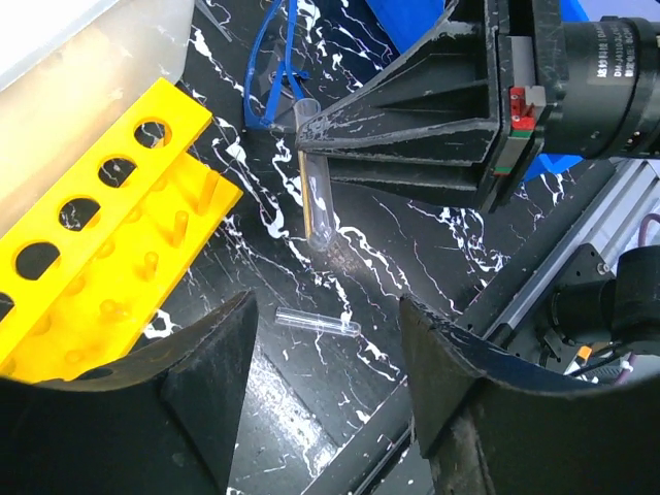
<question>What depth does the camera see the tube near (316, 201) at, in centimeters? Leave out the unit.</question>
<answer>16.6</answer>
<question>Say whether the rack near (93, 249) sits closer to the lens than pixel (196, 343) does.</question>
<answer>no</answer>
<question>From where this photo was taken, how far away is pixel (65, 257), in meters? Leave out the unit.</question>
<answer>0.210</answer>
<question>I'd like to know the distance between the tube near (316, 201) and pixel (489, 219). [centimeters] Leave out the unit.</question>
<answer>33.6</answer>
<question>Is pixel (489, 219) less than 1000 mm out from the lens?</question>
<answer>yes</answer>
